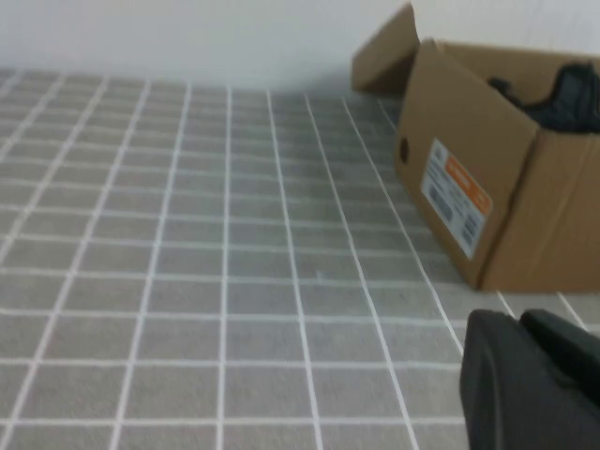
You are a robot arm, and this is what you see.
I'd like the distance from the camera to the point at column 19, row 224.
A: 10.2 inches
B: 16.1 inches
B
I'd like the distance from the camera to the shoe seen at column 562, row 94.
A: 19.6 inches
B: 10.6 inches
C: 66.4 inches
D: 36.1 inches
A
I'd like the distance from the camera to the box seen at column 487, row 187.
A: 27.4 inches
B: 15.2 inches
B
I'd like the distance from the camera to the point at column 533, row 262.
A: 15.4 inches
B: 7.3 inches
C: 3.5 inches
A
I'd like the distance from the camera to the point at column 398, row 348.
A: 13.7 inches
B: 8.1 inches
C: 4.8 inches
A
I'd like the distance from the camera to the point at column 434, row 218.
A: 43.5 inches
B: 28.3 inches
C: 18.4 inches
C
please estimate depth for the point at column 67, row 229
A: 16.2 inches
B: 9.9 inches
A
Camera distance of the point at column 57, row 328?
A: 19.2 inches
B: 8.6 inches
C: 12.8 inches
C
